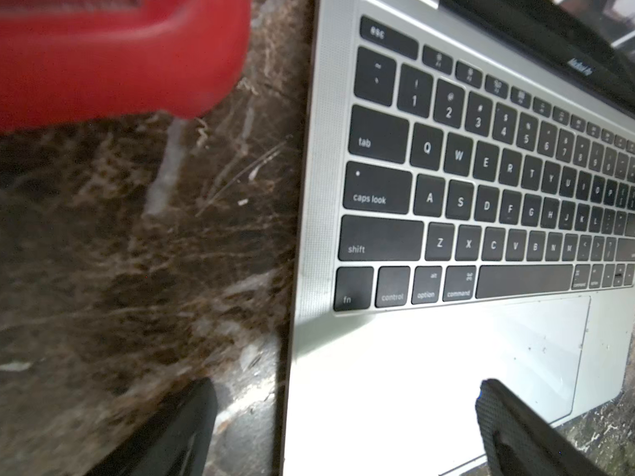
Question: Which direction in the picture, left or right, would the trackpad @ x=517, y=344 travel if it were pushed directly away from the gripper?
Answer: right

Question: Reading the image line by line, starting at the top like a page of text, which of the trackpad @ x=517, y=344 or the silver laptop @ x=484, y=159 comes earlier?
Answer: the silver laptop

